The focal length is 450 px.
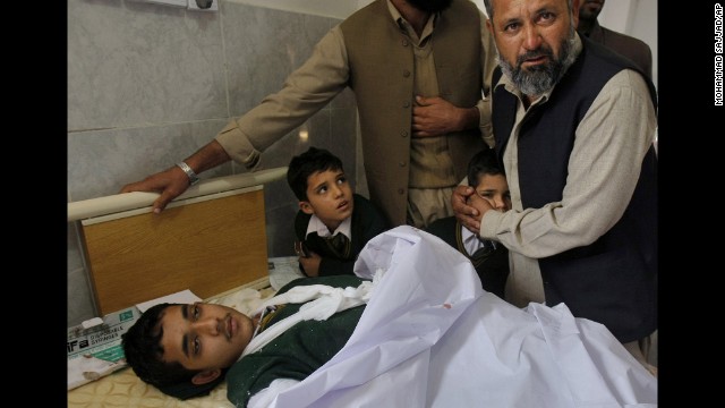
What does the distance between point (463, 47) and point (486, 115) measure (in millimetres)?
271

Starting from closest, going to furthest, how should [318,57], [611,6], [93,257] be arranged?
1. [93,257]
2. [318,57]
3. [611,6]

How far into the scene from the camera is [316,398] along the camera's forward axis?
3.09 feet

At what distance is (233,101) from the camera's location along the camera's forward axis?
5.69 ft

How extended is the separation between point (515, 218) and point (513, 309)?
254mm

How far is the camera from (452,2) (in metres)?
1.72

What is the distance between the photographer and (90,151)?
1.35 meters

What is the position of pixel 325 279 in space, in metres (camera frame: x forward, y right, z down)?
(1.45, -0.12, 0.24)

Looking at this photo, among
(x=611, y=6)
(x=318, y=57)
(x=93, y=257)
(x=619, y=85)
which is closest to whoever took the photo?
(x=619, y=85)

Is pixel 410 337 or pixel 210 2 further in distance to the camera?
pixel 210 2

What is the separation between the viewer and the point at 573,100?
3.73 ft

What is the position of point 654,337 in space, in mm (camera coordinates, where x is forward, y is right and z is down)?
(1552, 1010, 461)

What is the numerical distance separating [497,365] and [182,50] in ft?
4.52

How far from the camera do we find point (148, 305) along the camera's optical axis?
1.44m

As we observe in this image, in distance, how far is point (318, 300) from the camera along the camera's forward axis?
49.3 inches

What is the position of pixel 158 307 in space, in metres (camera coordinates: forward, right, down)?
(1.26, -0.57, 0.29)

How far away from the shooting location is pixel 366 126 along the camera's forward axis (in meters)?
1.77

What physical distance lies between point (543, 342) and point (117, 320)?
1226mm

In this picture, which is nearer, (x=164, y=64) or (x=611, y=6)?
(x=164, y=64)

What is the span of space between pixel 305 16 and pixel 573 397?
5.74 ft

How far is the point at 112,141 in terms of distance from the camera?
1396mm

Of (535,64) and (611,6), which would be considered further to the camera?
(611,6)

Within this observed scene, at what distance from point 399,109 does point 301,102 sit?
37cm
